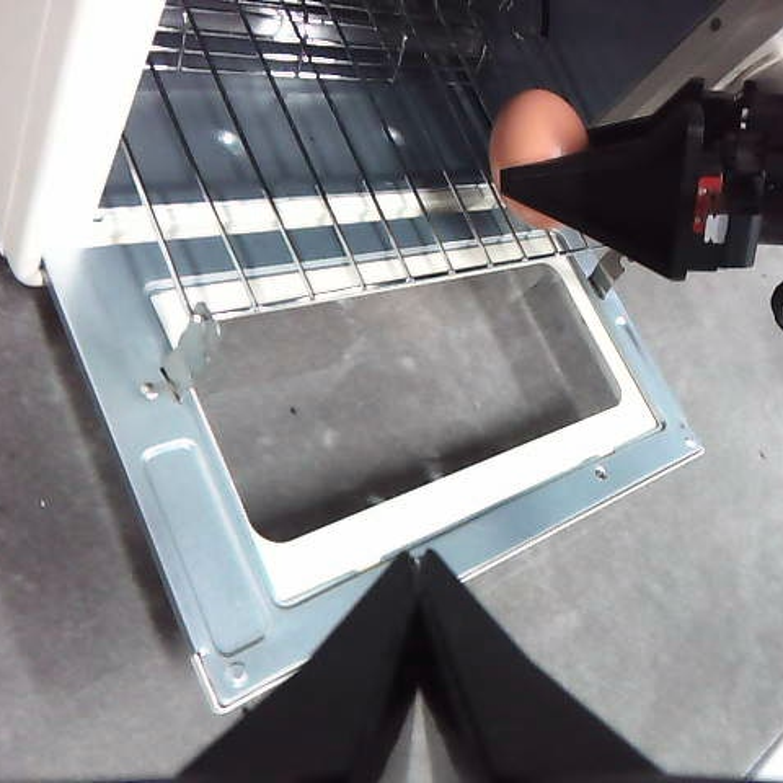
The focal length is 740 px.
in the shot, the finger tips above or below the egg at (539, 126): below
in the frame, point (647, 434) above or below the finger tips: above
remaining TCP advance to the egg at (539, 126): 24 centimeters
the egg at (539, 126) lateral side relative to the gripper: right
